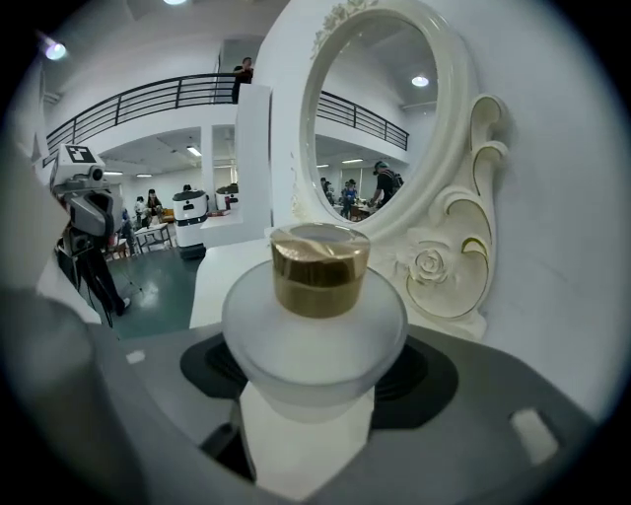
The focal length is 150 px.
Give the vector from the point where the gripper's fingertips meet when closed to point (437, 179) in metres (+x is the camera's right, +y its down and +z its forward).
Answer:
(0.169, -0.151, 0.048)

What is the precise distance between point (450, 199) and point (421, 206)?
4.2 centimetres

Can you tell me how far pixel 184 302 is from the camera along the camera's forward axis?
1.389m

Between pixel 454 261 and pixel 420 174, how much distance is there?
0.430ft

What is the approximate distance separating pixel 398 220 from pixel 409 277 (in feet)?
0.317

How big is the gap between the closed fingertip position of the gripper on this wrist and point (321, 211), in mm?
392

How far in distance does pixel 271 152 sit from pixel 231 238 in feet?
2.724

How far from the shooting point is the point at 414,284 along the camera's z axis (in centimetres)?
21.6

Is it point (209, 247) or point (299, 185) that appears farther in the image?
point (209, 247)

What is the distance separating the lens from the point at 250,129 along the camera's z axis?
0.963 metres

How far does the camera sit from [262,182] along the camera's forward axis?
3.907 ft

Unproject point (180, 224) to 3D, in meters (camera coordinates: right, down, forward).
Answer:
(-2.317, -0.478, 2.007)

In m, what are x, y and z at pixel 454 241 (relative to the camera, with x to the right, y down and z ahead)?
(0.184, -0.015, 0.157)

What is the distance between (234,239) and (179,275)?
1.598 m

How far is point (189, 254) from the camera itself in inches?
86.15

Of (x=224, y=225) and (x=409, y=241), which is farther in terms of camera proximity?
(x=224, y=225)

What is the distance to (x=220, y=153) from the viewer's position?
309.7 centimetres

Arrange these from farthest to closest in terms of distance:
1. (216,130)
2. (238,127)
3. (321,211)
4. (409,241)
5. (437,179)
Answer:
(216,130), (238,127), (321,211), (409,241), (437,179)

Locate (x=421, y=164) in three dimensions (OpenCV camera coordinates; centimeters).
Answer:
(15.2, -12.7, 17.0)

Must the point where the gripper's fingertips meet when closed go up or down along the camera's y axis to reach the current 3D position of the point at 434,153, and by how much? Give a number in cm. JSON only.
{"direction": "up", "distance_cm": 18.8}

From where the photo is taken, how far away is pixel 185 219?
203.1 cm

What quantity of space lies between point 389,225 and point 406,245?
1.76 inches

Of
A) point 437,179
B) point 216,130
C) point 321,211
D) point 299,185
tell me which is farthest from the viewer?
point 216,130

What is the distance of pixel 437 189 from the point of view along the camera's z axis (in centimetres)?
16.0

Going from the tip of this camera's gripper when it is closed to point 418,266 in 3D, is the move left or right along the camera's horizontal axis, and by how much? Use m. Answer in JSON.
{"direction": "right", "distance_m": 0.164}

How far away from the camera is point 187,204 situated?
1.975 meters

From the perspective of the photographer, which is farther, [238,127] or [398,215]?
[238,127]
